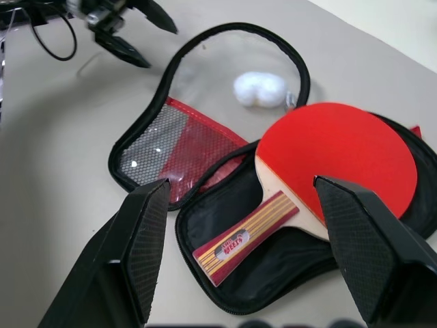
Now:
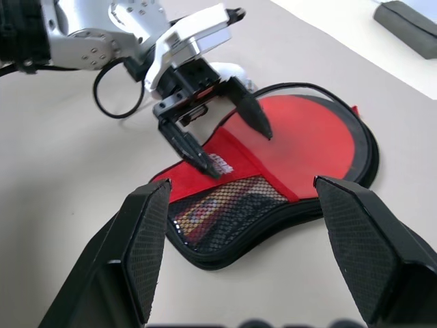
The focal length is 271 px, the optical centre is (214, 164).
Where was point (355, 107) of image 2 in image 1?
[417, 128]
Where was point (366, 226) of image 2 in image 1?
on the gripper
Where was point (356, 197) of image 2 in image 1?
on the gripper
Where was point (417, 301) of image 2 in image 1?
on the gripper
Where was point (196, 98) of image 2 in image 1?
moved
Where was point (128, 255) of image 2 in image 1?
on the gripper
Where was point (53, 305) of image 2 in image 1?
on the gripper
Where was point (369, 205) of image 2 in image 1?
on the gripper
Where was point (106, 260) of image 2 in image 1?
on the gripper
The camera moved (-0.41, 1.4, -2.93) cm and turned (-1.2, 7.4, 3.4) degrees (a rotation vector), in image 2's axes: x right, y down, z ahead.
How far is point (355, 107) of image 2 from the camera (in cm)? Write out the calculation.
Match in image 1: (417, 128)
Lens distortion: small
With the camera's turn undone = (417, 128) rotated by (1.2, -7.4, -3.4) degrees = (365, 115)
Parallax in x = 365 − 355 = 10 px
Pixels from centre = 365 − 214 = 151 px
Depth = (focal length × move right − pixels from centre × move ahead) ÷ parallax = (271 × (-0.41) − 151 × (-2.93)) ÷ 10 = (-111.11 − (-442.43)) ÷ 10 = 331.32 ÷ 10 = 33.1 cm
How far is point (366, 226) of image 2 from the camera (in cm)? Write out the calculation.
Match in image 1: it moves with the camera, so can't triangulate
Depth ≈ 7.0 cm
